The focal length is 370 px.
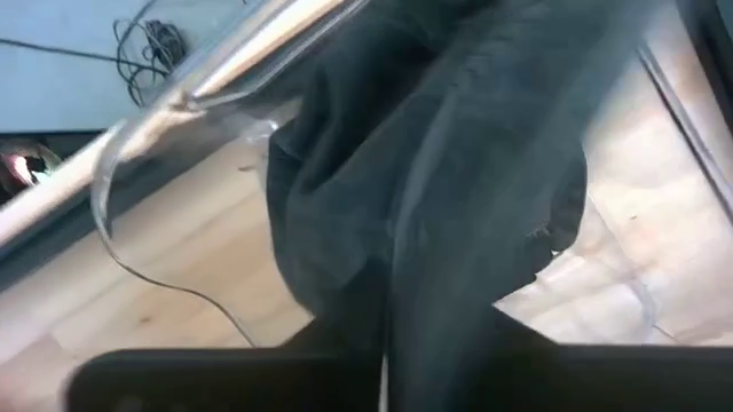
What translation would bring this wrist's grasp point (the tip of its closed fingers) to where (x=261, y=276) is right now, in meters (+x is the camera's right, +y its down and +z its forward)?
(-0.073, 0.023, 0.119)

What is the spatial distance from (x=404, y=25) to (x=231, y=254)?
16.0cm

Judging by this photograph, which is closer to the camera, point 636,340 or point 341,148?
point 341,148

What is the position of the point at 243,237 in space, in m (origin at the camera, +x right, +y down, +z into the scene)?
(-0.072, 0.017, 0.223)

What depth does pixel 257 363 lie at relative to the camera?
3.4 cm

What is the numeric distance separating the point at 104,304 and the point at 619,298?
319 mm

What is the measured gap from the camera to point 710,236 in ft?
0.669

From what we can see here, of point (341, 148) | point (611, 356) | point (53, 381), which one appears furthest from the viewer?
point (53, 381)

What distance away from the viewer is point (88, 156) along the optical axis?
0.214 m

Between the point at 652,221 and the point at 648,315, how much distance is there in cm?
5.8

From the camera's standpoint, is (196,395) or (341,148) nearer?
(196,395)

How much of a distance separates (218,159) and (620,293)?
24.5 cm

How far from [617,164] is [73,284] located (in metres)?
0.335

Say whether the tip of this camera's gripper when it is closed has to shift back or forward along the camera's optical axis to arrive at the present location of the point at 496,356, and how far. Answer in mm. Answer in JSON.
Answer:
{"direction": "back", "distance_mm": 54}

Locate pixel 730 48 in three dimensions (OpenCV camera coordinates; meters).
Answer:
(0.175, -0.077, 0.177)

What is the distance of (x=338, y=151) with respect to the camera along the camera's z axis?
0.158m

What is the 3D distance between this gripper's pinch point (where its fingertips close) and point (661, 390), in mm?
75

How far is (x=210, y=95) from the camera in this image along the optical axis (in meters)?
0.183

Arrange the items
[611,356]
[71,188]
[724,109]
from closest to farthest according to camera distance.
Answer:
[611,356] → [724,109] → [71,188]

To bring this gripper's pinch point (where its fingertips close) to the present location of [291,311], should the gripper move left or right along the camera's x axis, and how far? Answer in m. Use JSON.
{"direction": "left", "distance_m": 0.056}

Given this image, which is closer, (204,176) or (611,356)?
(611,356)

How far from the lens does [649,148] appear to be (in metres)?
0.196

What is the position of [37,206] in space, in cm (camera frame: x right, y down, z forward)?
(-19.7, -0.1, 22.2)

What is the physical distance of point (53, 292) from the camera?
9.45 inches

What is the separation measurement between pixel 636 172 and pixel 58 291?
1.168ft

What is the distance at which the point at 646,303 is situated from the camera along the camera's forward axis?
0.215 meters

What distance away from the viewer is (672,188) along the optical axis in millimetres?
199
